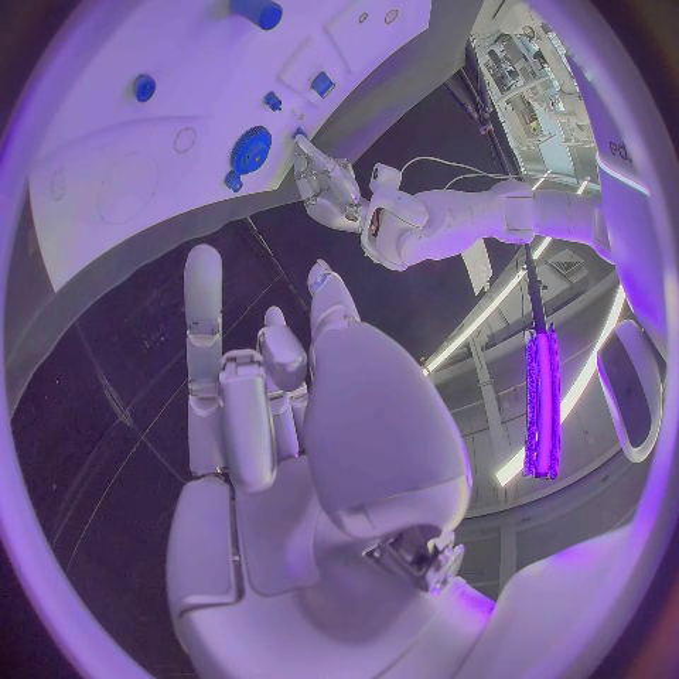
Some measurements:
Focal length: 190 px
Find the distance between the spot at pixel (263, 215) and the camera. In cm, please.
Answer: Around 87.8 centimetres.
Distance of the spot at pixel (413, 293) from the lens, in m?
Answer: Estimated at 1.079 metres.
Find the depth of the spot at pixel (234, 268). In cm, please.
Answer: About 80.7 centimetres.
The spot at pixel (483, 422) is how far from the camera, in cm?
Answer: That's 209.8 centimetres.
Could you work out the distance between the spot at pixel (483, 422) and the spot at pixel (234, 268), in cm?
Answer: Roughly 312.2 centimetres.
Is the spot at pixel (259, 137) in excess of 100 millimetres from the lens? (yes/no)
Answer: yes
